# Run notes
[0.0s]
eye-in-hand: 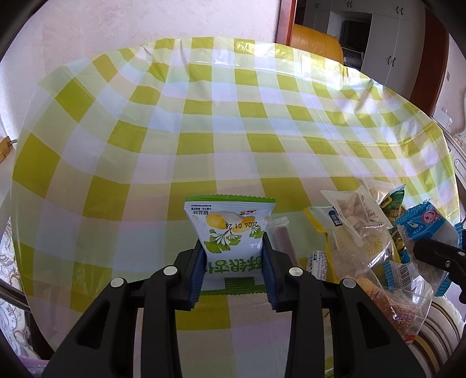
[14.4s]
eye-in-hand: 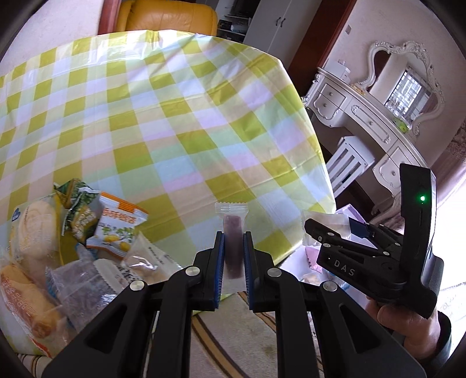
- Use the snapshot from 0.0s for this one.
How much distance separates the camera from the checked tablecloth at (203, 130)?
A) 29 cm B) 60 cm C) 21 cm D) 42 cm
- A) 29 cm
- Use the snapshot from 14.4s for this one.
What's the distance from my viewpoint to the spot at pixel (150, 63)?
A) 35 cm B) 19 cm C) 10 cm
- A) 35 cm
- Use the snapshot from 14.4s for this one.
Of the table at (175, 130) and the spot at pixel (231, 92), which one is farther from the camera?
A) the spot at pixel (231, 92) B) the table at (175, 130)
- A) the spot at pixel (231, 92)
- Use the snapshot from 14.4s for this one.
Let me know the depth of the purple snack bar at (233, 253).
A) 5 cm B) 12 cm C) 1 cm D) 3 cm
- B) 12 cm
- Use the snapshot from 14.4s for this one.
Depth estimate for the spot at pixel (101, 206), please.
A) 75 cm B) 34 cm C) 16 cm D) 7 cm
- C) 16 cm
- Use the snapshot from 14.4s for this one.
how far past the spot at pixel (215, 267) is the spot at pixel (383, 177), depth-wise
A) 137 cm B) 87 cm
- B) 87 cm
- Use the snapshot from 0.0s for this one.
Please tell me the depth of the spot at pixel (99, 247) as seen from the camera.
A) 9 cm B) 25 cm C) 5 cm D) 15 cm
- D) 15 cm
